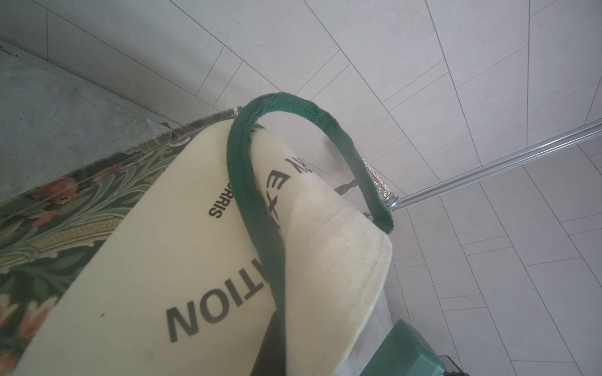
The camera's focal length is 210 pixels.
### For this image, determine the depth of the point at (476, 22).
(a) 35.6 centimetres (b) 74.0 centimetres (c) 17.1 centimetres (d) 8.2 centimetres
a

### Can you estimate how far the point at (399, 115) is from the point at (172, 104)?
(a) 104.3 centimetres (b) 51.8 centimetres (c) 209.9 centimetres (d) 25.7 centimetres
b

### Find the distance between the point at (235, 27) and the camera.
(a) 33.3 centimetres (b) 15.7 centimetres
a

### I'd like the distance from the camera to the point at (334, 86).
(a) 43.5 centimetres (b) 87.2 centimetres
a

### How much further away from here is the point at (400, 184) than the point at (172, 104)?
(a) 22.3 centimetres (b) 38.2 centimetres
b

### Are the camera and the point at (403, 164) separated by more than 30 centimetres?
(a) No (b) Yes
b

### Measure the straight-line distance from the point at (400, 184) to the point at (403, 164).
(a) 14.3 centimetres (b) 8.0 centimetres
a

